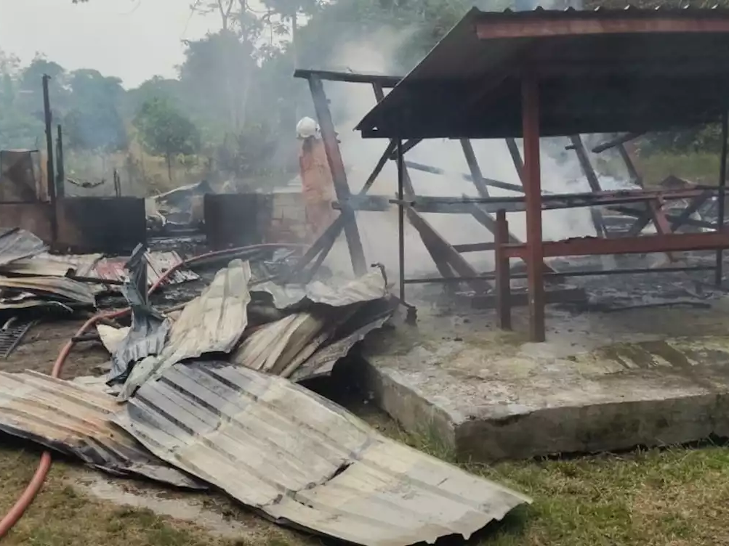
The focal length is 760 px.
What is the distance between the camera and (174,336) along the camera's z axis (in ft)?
17.8

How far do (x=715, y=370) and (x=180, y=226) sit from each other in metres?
12.5

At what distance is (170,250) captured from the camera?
12.6 m

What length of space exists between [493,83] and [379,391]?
2346 mm

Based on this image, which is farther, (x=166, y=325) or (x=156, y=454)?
(x=166, y=325)

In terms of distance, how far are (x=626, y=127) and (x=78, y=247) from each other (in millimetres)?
8458

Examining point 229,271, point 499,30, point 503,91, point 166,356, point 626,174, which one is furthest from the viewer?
point 626,174

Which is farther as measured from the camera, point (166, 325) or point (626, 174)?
point (626, 174)

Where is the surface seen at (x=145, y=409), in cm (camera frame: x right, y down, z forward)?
(-123, 77, 422)

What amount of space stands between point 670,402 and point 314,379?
2.07m

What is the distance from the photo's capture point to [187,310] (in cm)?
612

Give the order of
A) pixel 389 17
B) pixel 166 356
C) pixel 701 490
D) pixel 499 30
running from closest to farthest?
pixel 701 490 < pixel 499 30 < pixel 166 356 < pixel 389 17

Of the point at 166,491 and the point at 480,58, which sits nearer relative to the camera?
the point at 166,491

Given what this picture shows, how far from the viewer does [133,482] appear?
369cm

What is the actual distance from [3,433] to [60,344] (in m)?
2.67

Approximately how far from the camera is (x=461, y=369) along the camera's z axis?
14.5ft

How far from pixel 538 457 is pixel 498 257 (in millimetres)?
1810

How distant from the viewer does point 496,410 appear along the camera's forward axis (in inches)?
146

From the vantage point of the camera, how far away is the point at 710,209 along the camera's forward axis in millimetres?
12567

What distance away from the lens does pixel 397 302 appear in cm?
572

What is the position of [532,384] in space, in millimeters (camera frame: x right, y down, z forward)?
(885, 589, 4063)

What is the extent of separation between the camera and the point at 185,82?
38013 mm

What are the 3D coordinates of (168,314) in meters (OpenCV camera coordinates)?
(-1.73, 0.37, 6.63)
